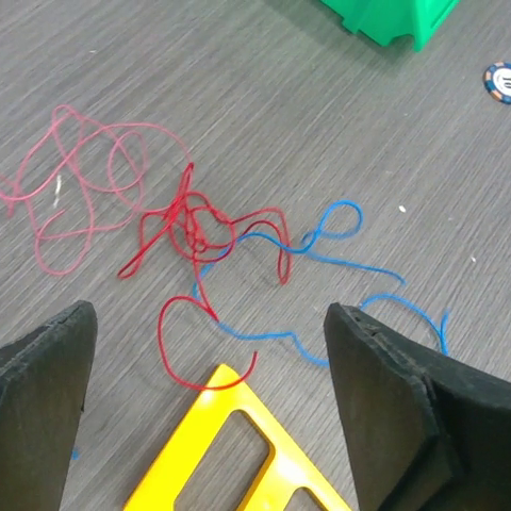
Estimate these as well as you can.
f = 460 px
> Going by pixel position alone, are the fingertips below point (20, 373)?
No.
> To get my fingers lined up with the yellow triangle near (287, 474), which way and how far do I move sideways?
Right by 1.5 in.
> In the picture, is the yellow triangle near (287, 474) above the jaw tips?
No.
